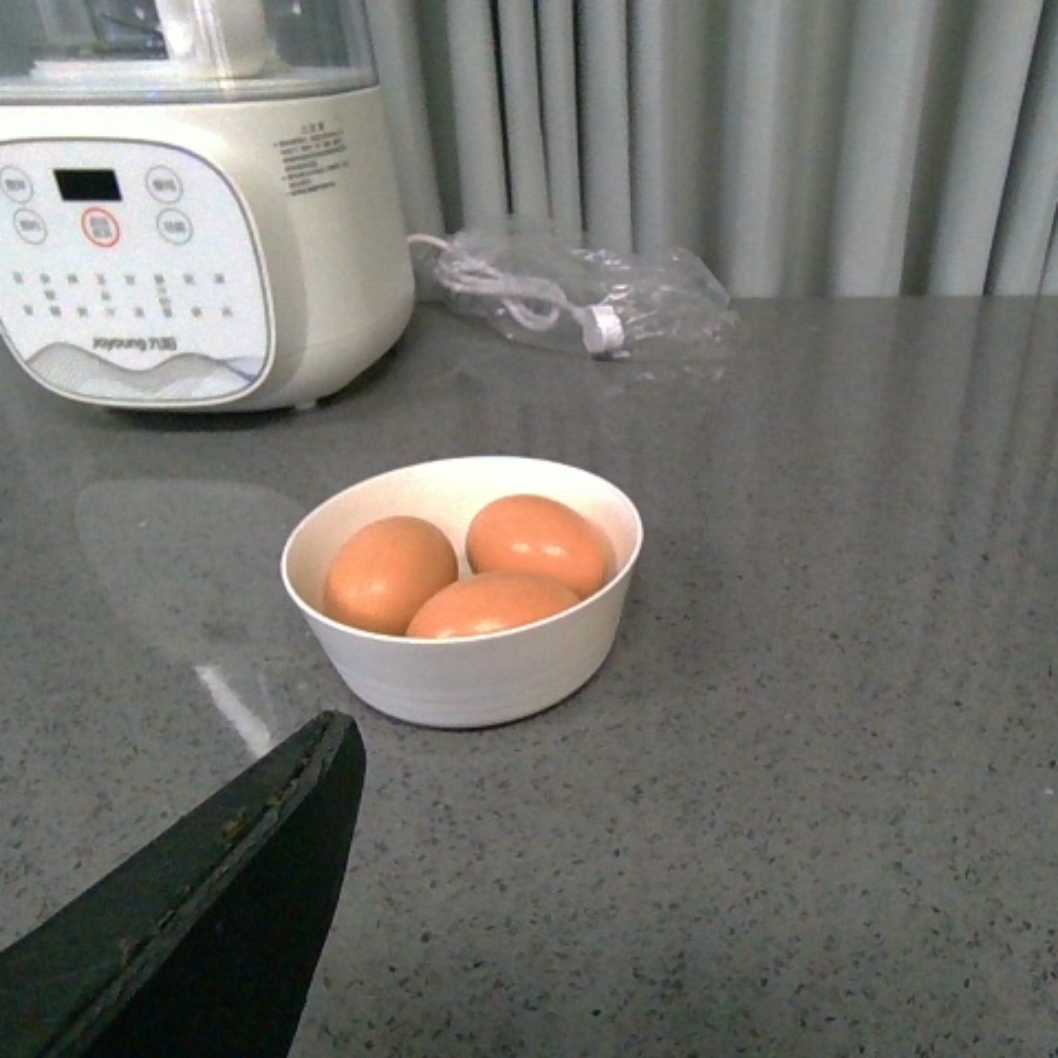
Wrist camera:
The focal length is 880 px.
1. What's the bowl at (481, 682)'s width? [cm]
10.3 centimeters
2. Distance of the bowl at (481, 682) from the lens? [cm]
25.4 centimeters
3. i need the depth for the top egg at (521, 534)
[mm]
302 millimeters
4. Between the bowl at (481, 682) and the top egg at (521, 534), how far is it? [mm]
65 millimeters
